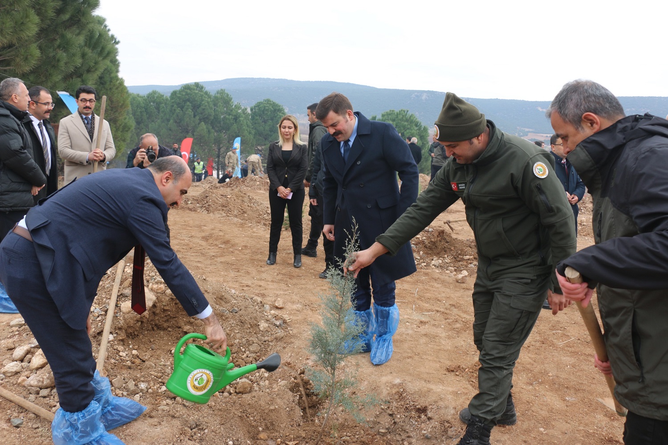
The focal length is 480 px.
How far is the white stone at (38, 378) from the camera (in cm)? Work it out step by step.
Endpoints: (24, 383), (54, 383)
Physical size ≈ 20.4 cm
Size in the image = 54 − 24 = 30 px
Depth = focal length × physical size / size in the image = 480 × 20.4 / 30 = 326.4 cm
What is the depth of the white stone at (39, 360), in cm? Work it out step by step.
Endpoints: (39, 349), (38, 369)
Physical size ≈ 14.2 cm
Size in the image = √((39 − 38)² + (369 − 349)²) = 20 px
Depth = focal length × physical size / size in the image = 480 × 14.2 / 20 = 340.8 cm
